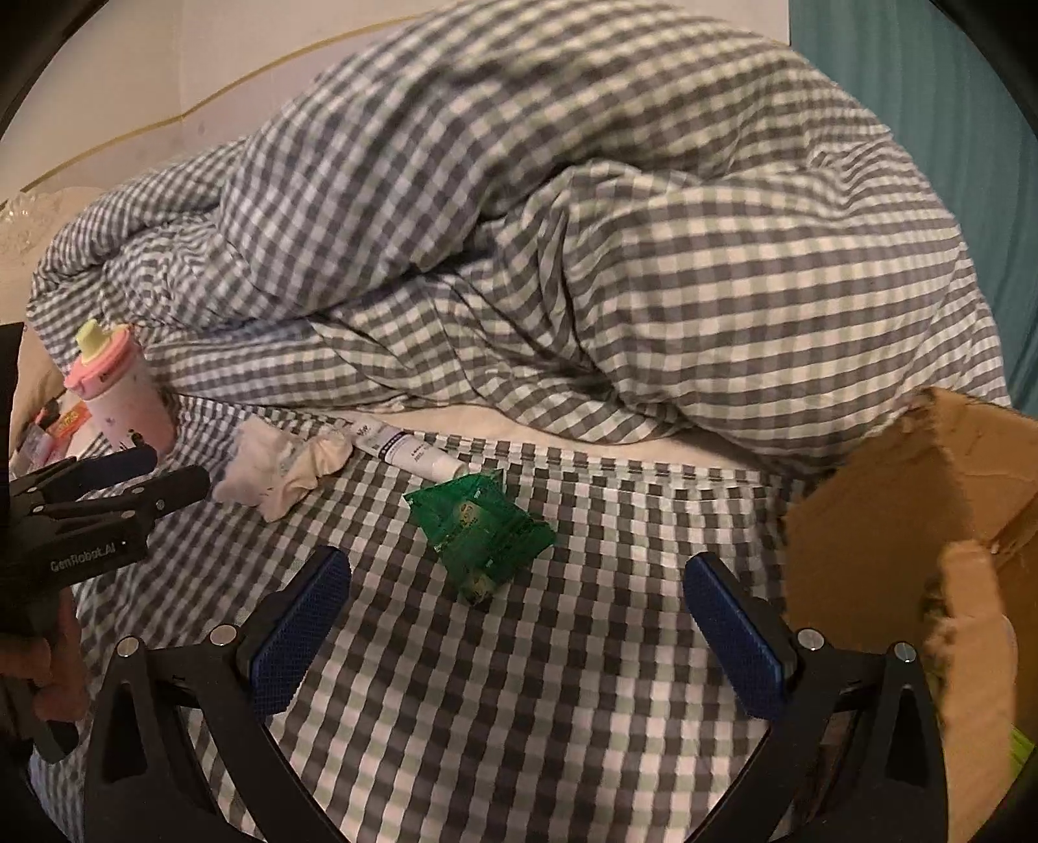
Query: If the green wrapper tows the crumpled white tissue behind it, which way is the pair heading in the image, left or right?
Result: Right.
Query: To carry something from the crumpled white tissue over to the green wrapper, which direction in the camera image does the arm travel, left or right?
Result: Right.
